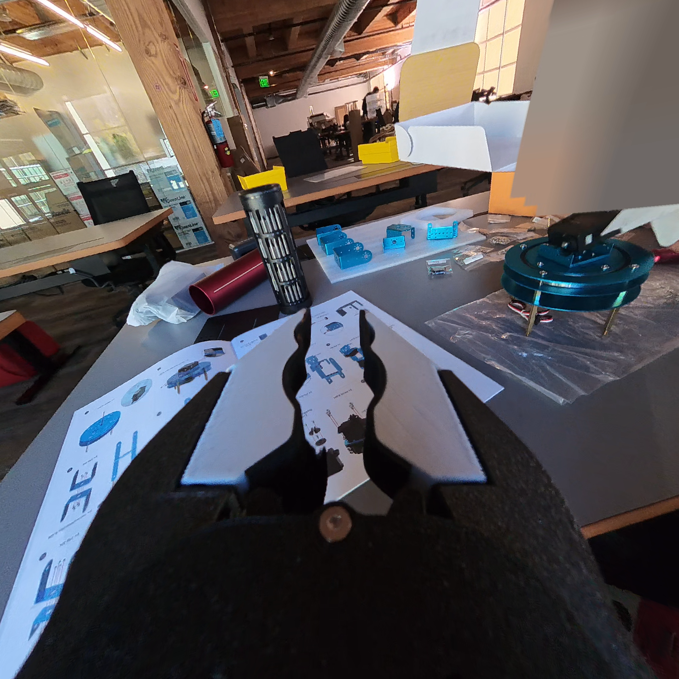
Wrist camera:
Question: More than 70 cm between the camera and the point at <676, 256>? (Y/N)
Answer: N

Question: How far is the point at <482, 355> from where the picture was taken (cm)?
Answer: 30.9 cm

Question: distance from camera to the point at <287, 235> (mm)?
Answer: 401 mm

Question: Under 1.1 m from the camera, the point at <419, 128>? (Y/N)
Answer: Y

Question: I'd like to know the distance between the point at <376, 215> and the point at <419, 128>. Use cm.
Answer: 300.0 cm

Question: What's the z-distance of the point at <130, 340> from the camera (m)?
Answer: 0.487 m

